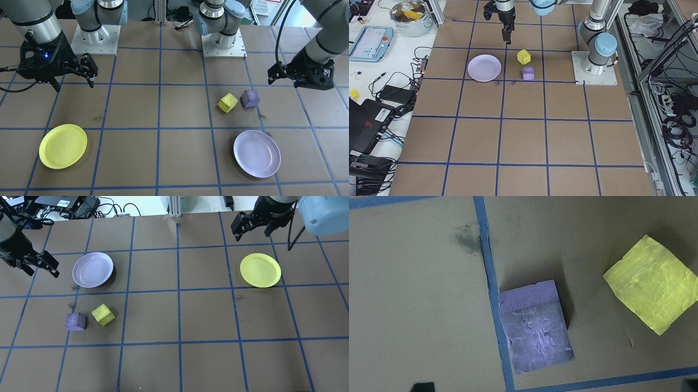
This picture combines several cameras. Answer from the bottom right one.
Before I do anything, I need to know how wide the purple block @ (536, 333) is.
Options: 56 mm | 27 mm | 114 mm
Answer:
56 mm
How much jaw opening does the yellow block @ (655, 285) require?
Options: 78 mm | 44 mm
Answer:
78 mm
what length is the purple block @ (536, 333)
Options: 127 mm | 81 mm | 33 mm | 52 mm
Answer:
81 mm
